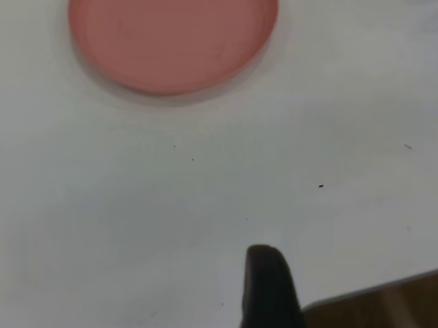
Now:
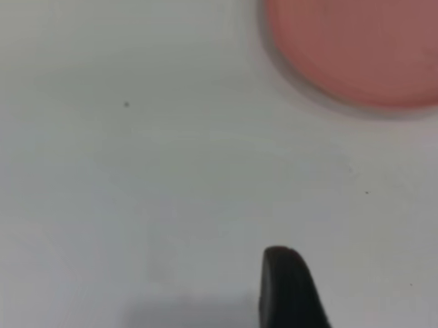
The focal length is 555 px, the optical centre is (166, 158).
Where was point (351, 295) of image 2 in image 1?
[201, 242]
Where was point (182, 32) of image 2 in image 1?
[11, 76]
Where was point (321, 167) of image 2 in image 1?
[152, 150]
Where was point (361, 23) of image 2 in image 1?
[155, 37]
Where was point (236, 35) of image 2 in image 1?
[58, 68]
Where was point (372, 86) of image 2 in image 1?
[175, 80]
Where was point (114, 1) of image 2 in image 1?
out of view
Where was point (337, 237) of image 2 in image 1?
[179, 200]
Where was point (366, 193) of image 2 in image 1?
[193, 159]
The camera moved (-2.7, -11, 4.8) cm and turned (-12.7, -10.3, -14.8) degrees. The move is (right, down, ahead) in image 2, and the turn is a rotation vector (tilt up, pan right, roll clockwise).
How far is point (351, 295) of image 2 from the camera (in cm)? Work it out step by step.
Same point in image 1: (201, 242)
Lens distortion: small
Without the rotation = (201, 242) rotated by (12.7, 10.3, 14.8) degrees = (295, 139)
Disparity in y = 139 − 295 = -156 px
Pixels from centre = 139 − 158 = -19 px
Depth = (focal length × move down − pixels from centre × move ahead) ÷ disparity = (555 × (-11) − (-19) × 4.8) ÷ (-156) = (-6105 − (-91.2)) ÷ (-156) = -6013.8 ÷ (-156) = 38.6 cm
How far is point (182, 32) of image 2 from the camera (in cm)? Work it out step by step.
Same point in image 1: (11, 76)
Lens distortion: small
Without the rotation = (11, 76) rotated by (12.7, 10.3, 14.8) degrees = (150, -77)
Disparity in y = -77 − 32 = -109 px
Pixels from centre = -77 − 158 = -235 px
Depth = (focal length × move down − pixels from centre × move ahead) ÷ disparity = (555 × (-11) − (-235) × 4.8) ÷ (-109) = (-6105 − (-1128)) ÷ (-109) = -4977 ÷ (-109) = 45.7 cm
